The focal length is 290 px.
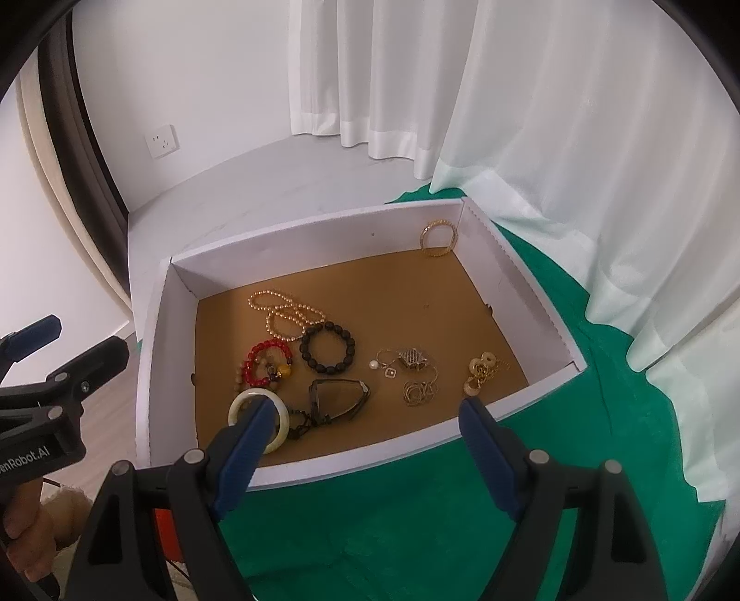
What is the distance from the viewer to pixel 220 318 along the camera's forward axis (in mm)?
391

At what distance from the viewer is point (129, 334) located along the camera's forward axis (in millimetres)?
1032

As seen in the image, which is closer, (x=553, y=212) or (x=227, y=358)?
(x=227, y=358)

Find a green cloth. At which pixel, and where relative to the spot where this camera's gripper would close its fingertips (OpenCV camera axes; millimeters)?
[416, 523], offset (55, 191, 124)

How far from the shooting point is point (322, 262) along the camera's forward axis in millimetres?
439

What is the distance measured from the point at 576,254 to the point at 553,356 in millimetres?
289

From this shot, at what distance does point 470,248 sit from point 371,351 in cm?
23.0

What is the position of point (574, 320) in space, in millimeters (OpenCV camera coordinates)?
(369, 2, 406)

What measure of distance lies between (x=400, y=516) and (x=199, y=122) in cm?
101.4

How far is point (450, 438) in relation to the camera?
8.77 inches

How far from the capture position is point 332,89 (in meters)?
0.653

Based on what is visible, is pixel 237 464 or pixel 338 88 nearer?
pixel 237 464

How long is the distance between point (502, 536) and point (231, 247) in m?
0.515

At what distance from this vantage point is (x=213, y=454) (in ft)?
0.234

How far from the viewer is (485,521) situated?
249 millimetres

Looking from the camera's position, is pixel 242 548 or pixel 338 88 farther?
pixel 338 88

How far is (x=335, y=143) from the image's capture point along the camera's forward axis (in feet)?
2.526

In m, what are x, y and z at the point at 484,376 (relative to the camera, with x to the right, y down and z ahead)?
(0.156, 0.076, 0.350)
